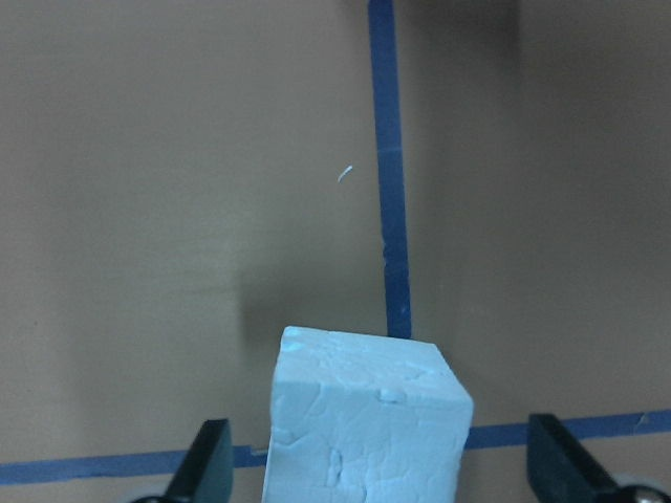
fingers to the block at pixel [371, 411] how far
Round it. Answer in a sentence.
The block at pixel [371, 411] sits 1 in from the gripper's fingertips.
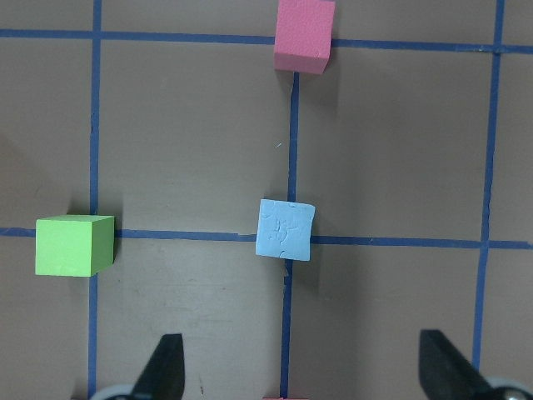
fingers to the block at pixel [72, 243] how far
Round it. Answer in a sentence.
The block at pixel [72, 243] sits 13 in from the gripper's fingertips.
